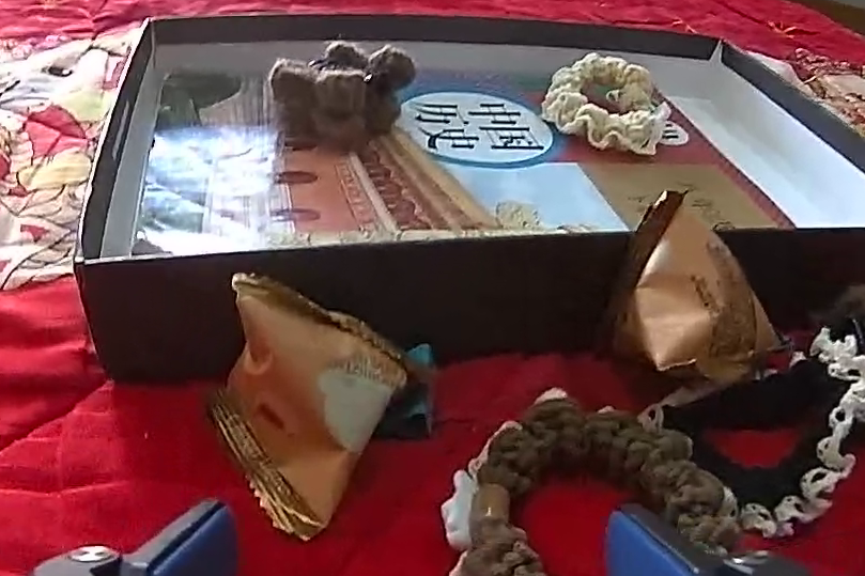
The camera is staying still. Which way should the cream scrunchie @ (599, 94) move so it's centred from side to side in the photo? left
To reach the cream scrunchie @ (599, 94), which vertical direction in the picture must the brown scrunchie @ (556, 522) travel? up
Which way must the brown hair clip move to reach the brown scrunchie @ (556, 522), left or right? right
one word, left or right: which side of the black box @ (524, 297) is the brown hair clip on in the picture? left
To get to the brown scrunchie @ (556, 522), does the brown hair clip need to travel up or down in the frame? down
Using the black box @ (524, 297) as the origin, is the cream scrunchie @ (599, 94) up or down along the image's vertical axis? up
